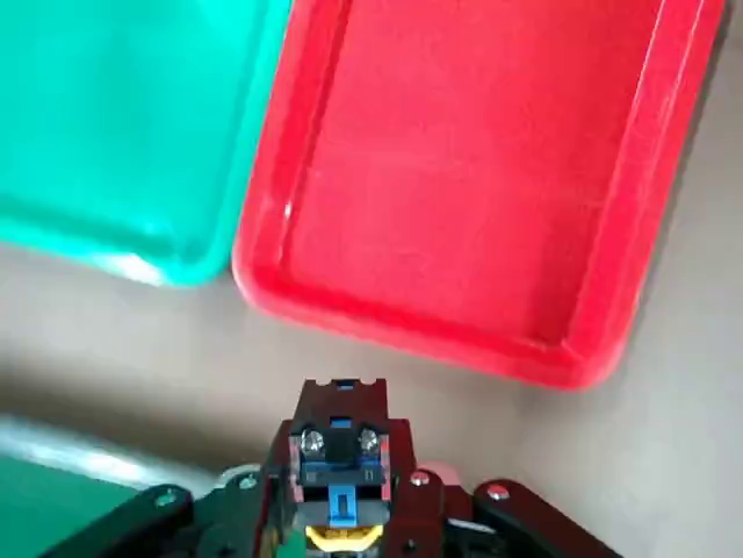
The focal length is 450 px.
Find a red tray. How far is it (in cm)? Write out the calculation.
Location: (466, 165)
Edge pixels: (271, 102), (666, 201)
Span in pixels = sqrt((666 - 271)**2 + (201 - 102)**2) = 407 px
Actual span ~ 26.0 cm
Depth = focal length * actual span / span in pixels = 450 * 26.0 / 407 = 28.7 cm
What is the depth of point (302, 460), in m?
0.126
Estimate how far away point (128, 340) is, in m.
0.333
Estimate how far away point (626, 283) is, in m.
0.286
